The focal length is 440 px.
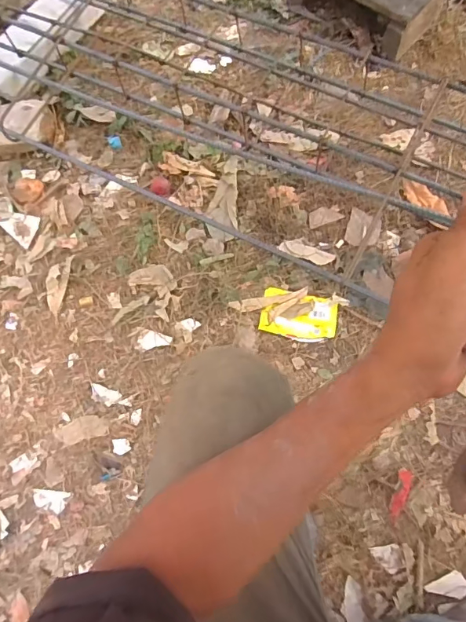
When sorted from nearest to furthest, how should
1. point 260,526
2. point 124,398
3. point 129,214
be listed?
point 260,526 → point 124,398 → point 129,214

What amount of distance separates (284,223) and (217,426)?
0.656 metres

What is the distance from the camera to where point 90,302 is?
0.912 metres

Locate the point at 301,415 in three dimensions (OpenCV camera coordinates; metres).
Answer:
(0.047, 0.070, 0.287)

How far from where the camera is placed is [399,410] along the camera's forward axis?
0.280m

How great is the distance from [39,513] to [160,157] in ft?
2.493

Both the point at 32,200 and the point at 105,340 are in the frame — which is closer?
the point at 105,340

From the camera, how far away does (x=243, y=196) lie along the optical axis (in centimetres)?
97.1

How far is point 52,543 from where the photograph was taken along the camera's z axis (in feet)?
2.423

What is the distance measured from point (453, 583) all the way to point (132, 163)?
3.396ft

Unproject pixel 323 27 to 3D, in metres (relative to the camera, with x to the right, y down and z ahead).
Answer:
(0.229, -0.700, 1.118)

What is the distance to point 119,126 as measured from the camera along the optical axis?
1067mm

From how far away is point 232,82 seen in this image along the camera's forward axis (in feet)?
3.639

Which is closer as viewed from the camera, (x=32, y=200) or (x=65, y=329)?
(x=65, y=329)

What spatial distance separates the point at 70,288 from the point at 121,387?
0.240 meters

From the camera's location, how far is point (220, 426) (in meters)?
0.349

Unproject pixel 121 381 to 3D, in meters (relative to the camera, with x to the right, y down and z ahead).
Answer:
(-0.207, 0.136, 0.841)

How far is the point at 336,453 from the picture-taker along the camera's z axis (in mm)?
284

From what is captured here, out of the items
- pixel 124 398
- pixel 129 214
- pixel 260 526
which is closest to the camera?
pixel 260 526

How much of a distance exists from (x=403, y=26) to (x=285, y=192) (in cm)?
46.8

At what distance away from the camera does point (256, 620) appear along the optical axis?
13.99 inches

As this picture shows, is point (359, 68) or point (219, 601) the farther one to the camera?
point (359, 68)

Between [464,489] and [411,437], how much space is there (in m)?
0.520
